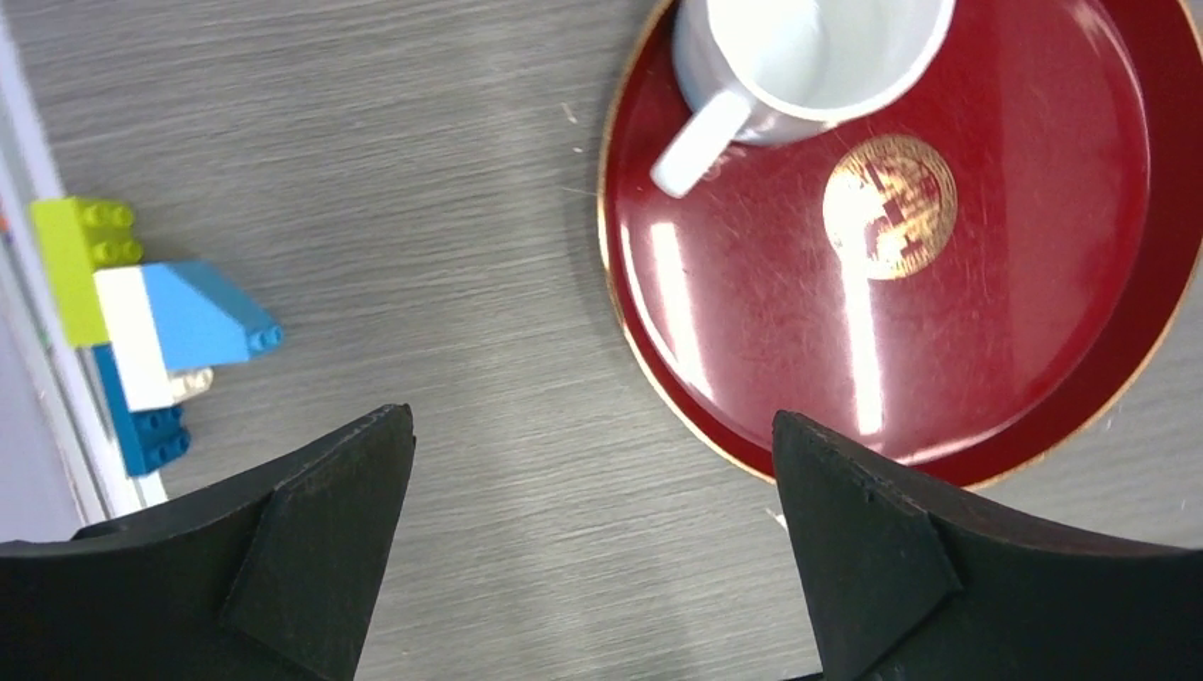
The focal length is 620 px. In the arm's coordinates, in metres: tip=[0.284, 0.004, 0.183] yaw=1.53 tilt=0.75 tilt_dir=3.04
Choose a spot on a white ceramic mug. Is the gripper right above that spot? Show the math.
White ceramic mug: pixel (790, 67)
Going straight down, the gripper lands at: (577, 339)
Gap right in the image ≈ 0.103 m
Gap up in the image ≈ 0.132 m
Image right, in the arm's axes = (cos(yaw), sin(yaw)) = (cos(1.53), sin(1.53)) = (0.041, 0.999)
Image up, in the arm's axes = (-sin(yaw), cos(yaw)) = (-0.999, 0.041)
Move = gap right × image right + gap up × image up = 0.103 × (0.041, 0.999) + 0.132 × (-0.999, 0.041) = (-0.128, 0.108) m
Goal = tip + move = (0.284, 0.004) + (-0.128, 0.108) = (0.156, 0.112) m
Distance to move = √((-0.128)² + 0.108²) = 0.167 m
Lined up (within 0.02 m)? 0.167 ≥ 0.02, so no
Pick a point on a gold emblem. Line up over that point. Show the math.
Gold emblem: pixel (891, 187)
Going straight down, the gripper lands at: (577, 339)
Gap right in the image ≈ 0.160 m
Gap up in the image ≈ 0.078 m
Image right, in the arm's axes = (cos(yaw), sin(yaw)) = (cos(1.53), sin(1.53)) = (0.041, 0.999)
Image up, in the arm's axes = (-sin(yaw), cos(yaw)) = (-0.999, 0.041)
Move = gap right × image right + gap up × image up = 0.160 × (0.041, 0.999) + 0.078 × (-0.999, 0.041) = (-0.071, 0.163) m
Goal = tip + move = (0.284, 0.004) + (-0.071, 0.163) = (0.213, 0.167) m
Distance to move = √((-0.071)² + 0.163²) = 0.178 m
Lined up already (within 0.02 m)? 0.178 ≥ 0.02, so no
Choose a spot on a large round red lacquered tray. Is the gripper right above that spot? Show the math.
Large round red lacquered tray: pixel (962, 358)
Going straight down, the gripper lands at: (577, 339)
Gap right in the image ≈ 0.208 m
Gap up in the image ≈ -0.012 m
Image right, in the arm's axes = (cos(yaw), sin(yaw)) = (cos(1.53), sin(1.53)) = (0.041, 0.999)
Image up, in the arm's axes = (-sin(yaw), cos(yaw)) = (-0.999, 0.041)
Move = gap right × image right + gap up × image up = 0.208 × (0.041, 0.999) + (-0.012) × (-0.999, 0.041) = (0.021, 0.207) m
Goal = tip + move = (0.284, 0.004) + (0.021, 0.207) = (0.305, 0.211) m
Distance to move = √(0.021² + 0.207²) = 0.208 m
Lined up (within 0.02 m)? 0.208 ≥ 0.02, so no
